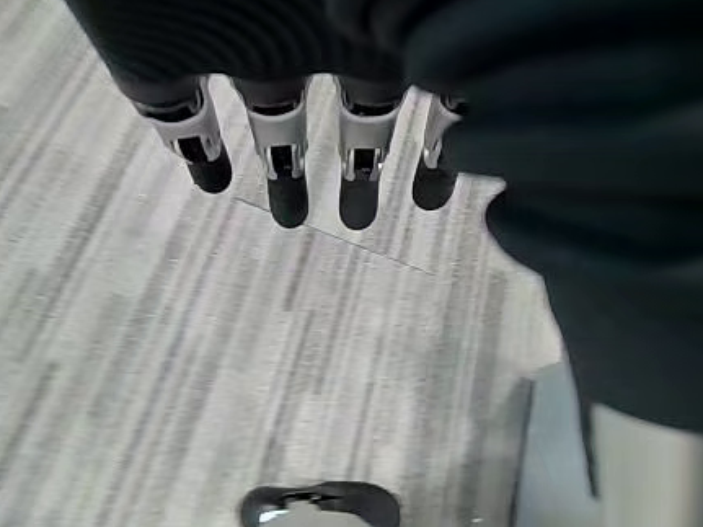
**Question:** Does the spot at pixel (173, 53) lie farther from the camera than the spot at pixel (529, 384)? Yes or no?
**Answer:** no

**Question:** Is the spot at pixel (30, 518) nearer the camera than the spot at pixel (571, 281), or is it the reverse? Use a full sentence.
**Answer:** Between the spot at pixel (30, 518) and the spot at pixel (571, 281), the one closer to the camera is the spot at pixel (571, 281).

**Question:** What depth does the camera see the spot at pixel (25, 261) at? Use a full sentence.
**Answer:** The z-distance from the camera to the spot at pixel (25, 261) is 540 millimetres.

**Question:** What distance separates the spot at pixel (382, 451) from the camera? Use a full sentence.
**Answer:** The camera sees the spot at pixel (382, 451) at a depth of 583 millimetres.

**Question:** What depth would a depth sensor at the camera report for the spot at pixel (79, 93)? Use a full sentence.
**Answer:** The photo places the spot at pixel (79, 93) at a depth of 613 millimetres.

**Question:** How much is the distance from the spot at pixel (30, 518) to the spot at pixel (25, 261)? Use a full sentence.
**Answer:** Between the spot at pixel (30, 518) and the spot at pixel (25, 261), the distance is 258 millimetres.

